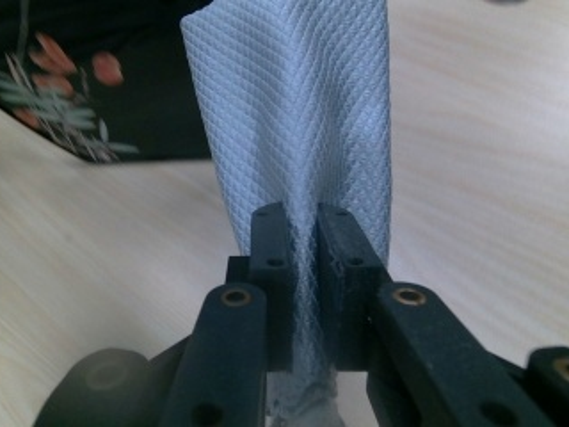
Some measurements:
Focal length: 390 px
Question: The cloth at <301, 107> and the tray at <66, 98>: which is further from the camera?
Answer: The tray.

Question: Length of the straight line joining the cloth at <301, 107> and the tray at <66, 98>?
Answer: 193 mm.

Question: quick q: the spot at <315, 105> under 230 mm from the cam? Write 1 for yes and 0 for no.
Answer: 1

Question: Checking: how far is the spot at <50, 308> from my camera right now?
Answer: 233 mm.

